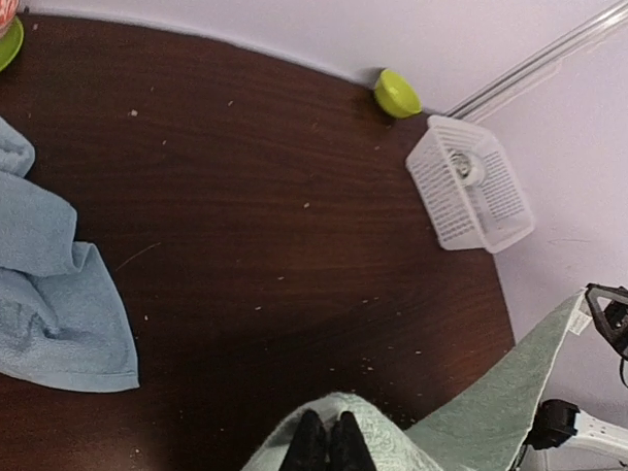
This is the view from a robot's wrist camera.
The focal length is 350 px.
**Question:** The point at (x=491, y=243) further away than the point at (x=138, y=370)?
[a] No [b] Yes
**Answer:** b

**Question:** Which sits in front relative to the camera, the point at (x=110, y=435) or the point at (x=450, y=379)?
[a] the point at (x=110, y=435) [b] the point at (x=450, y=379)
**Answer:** a

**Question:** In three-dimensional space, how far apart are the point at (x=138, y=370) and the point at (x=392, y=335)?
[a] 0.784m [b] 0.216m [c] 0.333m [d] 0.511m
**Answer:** c

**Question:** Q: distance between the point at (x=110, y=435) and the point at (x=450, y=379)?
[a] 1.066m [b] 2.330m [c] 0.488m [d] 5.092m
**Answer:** c

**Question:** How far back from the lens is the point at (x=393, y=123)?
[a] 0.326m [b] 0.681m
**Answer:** b

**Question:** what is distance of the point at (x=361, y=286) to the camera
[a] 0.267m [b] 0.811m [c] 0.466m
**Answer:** c

